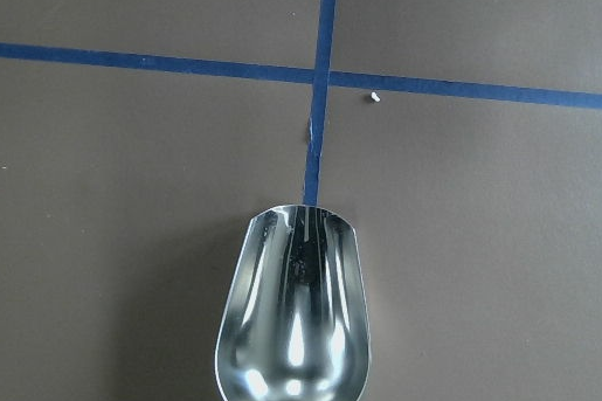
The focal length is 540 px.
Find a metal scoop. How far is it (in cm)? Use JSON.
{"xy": [293, 343], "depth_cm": 35.2}
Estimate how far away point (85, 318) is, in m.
0.378
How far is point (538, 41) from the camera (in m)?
0.372
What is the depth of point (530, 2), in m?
0.371
